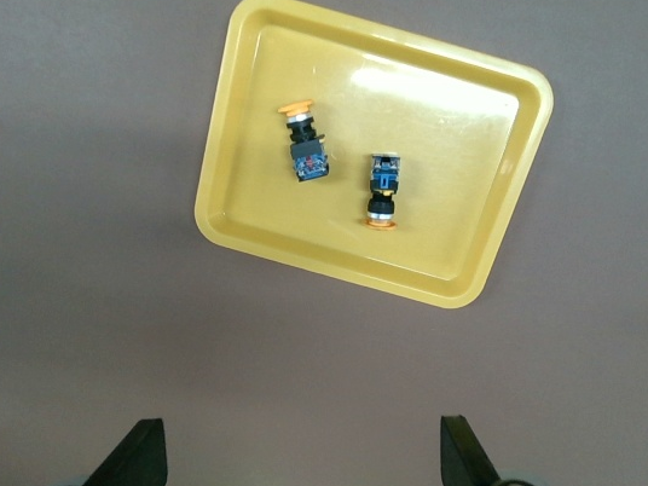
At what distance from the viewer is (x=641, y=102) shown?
47.2 centimetres

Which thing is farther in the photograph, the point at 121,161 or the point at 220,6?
the point at 121,161

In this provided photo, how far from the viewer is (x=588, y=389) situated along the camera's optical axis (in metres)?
0.559

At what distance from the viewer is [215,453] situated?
635mm

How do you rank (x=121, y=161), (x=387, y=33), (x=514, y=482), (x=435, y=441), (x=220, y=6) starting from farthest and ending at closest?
1. (x=435, y=441)
2. (x=121, y=161)
3. (x=220, y=6)
4. (x=387, y=33)
5. (x=514, y=482)

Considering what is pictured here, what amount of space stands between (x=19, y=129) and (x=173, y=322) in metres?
0.284

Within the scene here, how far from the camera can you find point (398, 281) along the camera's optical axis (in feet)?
1.725

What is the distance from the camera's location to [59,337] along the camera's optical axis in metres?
0.611

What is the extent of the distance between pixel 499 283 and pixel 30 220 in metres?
0.566

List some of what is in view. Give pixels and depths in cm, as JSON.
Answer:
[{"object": "yellow tray", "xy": [452, 131], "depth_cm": 50.0}]

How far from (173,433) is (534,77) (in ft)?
2.020

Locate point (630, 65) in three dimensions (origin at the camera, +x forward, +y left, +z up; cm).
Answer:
(46.5, -30.9, 17.9)

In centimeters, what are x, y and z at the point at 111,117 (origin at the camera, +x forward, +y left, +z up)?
(53.1, 23.8, 14.0)

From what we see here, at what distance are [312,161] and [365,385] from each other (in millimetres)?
288

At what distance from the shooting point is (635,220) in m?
0.503

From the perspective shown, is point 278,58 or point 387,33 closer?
point 387,33

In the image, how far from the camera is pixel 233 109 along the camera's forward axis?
501 millimetres

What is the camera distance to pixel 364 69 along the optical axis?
49.2 cm
